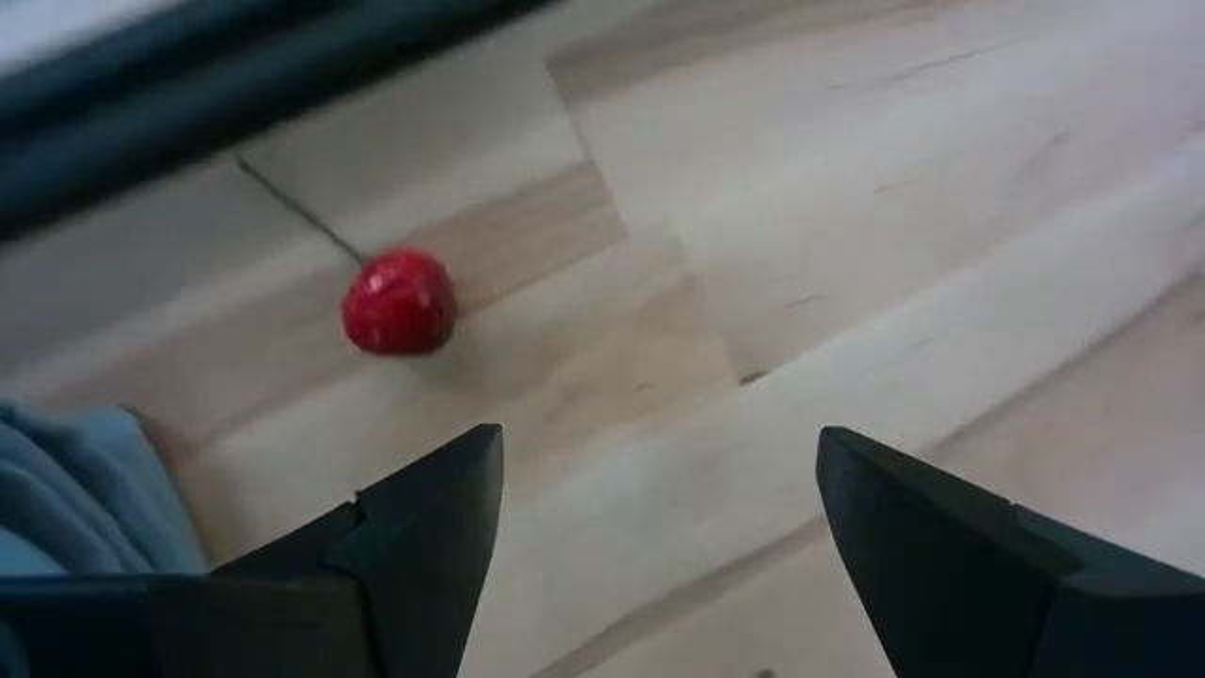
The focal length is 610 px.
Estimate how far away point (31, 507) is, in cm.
10.2
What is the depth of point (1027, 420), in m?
0.158
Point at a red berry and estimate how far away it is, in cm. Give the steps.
Pixel: (398, 304)
Edge pixels: (343, 301), (454, 301)
Apparent span = 454 - 343 = 111 px
Actual span ≈ 2.1 cm
Depth = focal length * actual span / apparent span = 610 * 2.1 / 111 = 11.5 cm
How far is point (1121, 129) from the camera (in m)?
0.157
